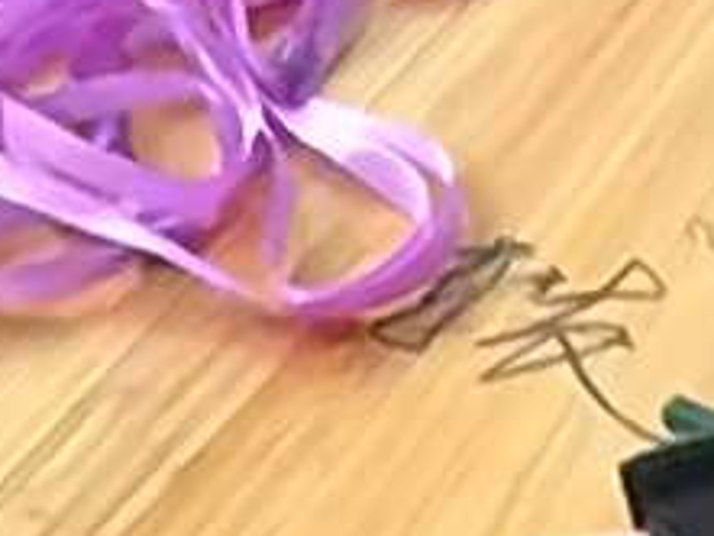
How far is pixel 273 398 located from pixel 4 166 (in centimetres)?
9.9

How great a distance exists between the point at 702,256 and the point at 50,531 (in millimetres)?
157

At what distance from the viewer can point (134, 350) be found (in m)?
0.442

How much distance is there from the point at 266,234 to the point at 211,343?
34mm

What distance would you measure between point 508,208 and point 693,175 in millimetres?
45

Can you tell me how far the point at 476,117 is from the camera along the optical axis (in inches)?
18.94

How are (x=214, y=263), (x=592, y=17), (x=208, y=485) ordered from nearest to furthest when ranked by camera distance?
1. (x=208, y=485)
2. (x=214, y=263)
3. (x=592, y=17)

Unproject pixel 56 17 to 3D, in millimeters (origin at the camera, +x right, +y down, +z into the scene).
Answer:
(-81, -68, 513)

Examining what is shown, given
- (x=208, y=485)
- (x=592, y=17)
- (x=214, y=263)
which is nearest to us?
(x=208, y=485)

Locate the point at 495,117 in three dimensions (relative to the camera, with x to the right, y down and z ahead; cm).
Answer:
(3.5, -3.8, 47.9)

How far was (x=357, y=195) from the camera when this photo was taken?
462 millimetres

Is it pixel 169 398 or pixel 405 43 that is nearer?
pixel 169 398

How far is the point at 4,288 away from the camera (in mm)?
454

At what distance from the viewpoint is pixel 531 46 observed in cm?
49.7

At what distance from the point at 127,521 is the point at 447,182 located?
4.39 inches

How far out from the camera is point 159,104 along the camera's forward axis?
0.495 metres

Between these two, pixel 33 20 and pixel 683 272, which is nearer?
pixel 683 272

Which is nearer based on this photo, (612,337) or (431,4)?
(612,337)

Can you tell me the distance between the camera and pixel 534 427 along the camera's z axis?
0.405 metres

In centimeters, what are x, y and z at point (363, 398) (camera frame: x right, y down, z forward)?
(0.2, 2.9, 41.9)

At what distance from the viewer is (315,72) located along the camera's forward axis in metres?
0.502

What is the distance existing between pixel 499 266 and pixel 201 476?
0.275ft

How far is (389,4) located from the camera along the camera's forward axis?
1.702ft
